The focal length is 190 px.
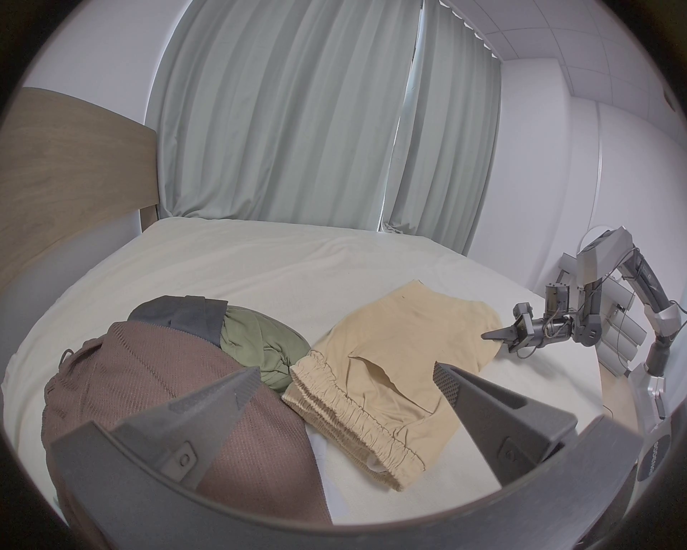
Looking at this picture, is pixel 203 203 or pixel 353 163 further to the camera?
pixel 353 163

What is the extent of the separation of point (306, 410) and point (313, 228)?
98.1cm

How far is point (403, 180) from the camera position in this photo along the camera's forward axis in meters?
1.300

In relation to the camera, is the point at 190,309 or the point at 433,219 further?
the point at 433,219

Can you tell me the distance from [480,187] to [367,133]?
143.8 cm

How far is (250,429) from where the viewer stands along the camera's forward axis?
0.387 feet

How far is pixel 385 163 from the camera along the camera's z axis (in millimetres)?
1157

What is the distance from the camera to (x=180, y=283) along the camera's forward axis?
30.4 centimetres

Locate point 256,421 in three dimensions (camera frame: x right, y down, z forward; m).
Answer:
(-0.077, 0.129, 0.128)

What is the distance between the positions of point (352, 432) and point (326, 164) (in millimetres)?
1206

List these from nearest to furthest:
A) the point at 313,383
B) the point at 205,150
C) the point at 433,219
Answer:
the point at 313,383, the point at 205,150, the point at 433,219

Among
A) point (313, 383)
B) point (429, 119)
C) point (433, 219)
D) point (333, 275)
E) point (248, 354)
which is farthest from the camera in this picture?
point (433, 219)

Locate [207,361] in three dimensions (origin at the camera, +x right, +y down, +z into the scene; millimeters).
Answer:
(-140, 88, 153)

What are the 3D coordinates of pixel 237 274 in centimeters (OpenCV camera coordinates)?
(-24.5, -0.3, 39.4)

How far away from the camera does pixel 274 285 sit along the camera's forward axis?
0.388 m

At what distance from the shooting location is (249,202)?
3.026 ft

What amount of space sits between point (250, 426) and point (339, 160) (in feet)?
4.080

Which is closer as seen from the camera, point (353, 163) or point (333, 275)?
point (333, 275)

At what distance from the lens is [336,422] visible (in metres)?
0.130

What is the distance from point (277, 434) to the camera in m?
0.125

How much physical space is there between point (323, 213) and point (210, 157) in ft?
2.445

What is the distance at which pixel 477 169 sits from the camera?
1.487 m

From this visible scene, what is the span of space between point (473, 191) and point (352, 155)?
4.593 ft
